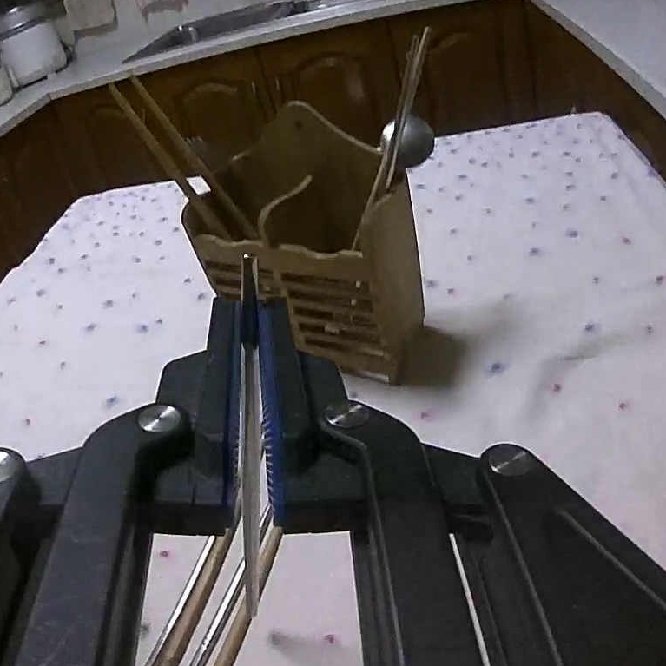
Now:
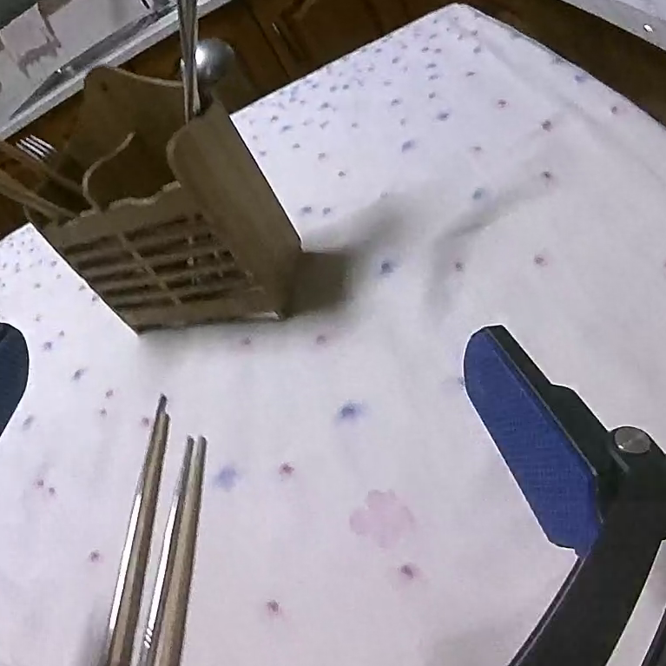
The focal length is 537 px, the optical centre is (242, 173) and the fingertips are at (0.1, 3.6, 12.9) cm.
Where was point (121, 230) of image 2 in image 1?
[281, 270]
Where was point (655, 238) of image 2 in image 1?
out of view
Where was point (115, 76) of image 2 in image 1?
[310, 117]
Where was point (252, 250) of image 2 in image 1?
[390, 321]
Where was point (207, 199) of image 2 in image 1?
[377, 273]
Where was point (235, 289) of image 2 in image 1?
[362, 349]
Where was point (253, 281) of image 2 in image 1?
[382, 348]
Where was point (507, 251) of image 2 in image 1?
[599, 388]
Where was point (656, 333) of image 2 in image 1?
out of view
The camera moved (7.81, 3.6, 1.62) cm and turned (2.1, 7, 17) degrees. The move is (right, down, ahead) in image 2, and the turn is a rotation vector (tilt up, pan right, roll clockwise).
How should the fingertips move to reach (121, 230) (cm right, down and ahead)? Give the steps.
Same point in image 1: (281, 270)
Lens distortion: small
Without the rotation = (281, 270) rotated by (-2.1, -7, -17) degrees = (246, 284)
Shift in x = 246 - 121 = 125 px
Pixels from centre = 246 - 242 = 4 px
Depth = (focal length · move right - pixels from centre · move ahead) / shift = (537 · 7.81 - 4 · 1.62) / 125 = (4193.97 - 6.48) / 125 = 4187.49 / 125 = 33.5 cm
Right of the camera ≈ -7.7 cm
Down from the camera ≈ 3.6 cm
From the fingertips = (right, down, depth) - fingertips = (-7.7, 3.6, 33.5) - (0.1, 3.6, 12.9) = (-7.8, 0.0, 20.6) cm
Between the fingers? no
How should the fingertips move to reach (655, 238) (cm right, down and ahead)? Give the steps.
Same point in image 1: out of view, so can't triangulate
Depth by eye ≈ 21.5 cm
Right of the camera ≈ 21.3 cm
Down from the camera ≈ 3.3 cm
From the fingertips = (right, down, depth) - fingertips = (21.3, 3.3, 21.5) - (0.1, 3.6, 12.9) = (21.2, -0.3, 8.6) cm
Between the fingers? no
